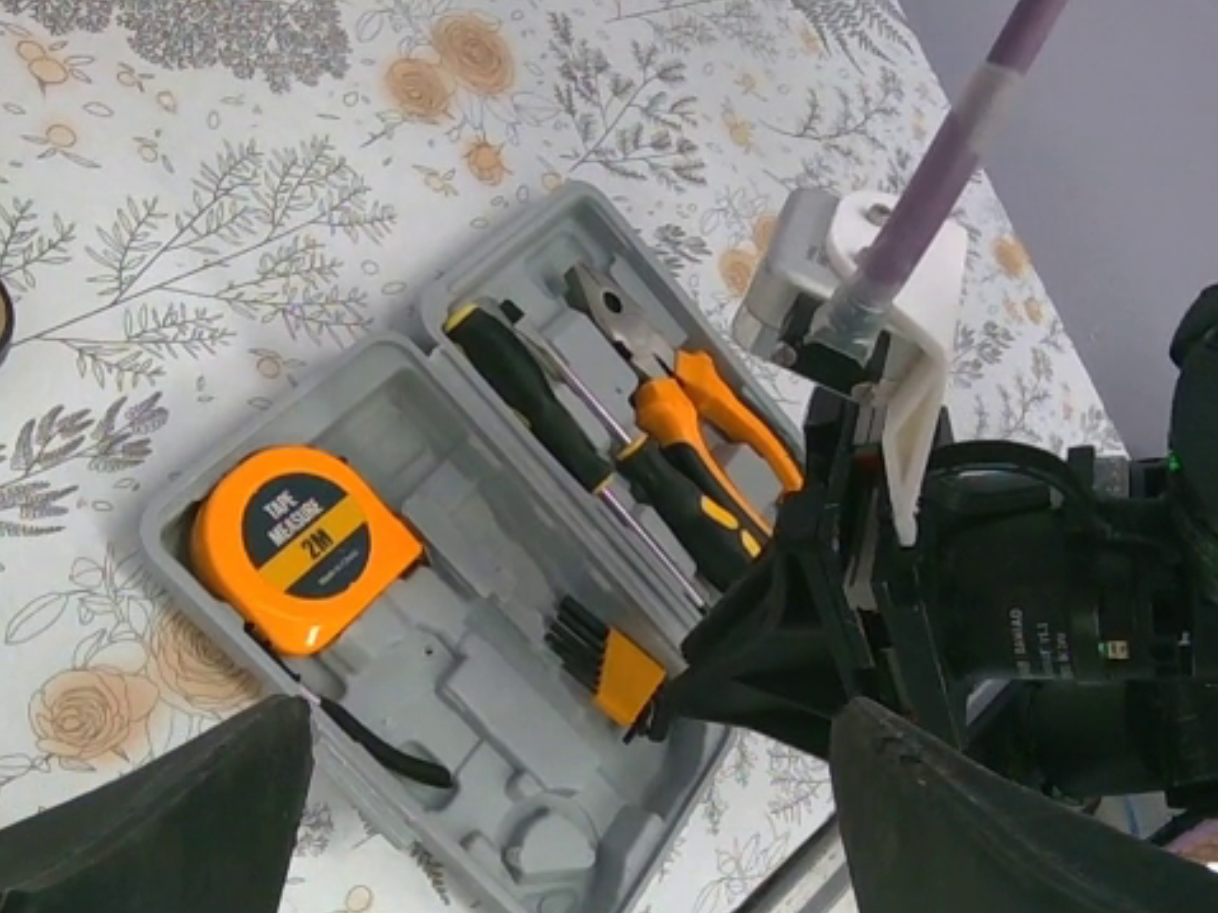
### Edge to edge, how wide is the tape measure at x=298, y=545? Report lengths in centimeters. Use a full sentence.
The real-world width of the tape measure at x=298, y=545 is close to 5.7 centimeters.

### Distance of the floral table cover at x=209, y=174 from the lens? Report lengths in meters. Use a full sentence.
The depth of the floral table cover at x=209, y=174 is 0.345 meters.

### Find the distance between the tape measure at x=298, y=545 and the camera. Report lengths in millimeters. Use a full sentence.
The tape measure at x=298, y=545 has a depth from the camera of 301 millimeters.

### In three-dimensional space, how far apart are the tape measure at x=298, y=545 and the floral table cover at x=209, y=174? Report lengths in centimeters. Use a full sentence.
The estimated distance from the floral table cover at x=209, y=174 to the tape measure at x=298, y=545 is 14.7 centimeters.

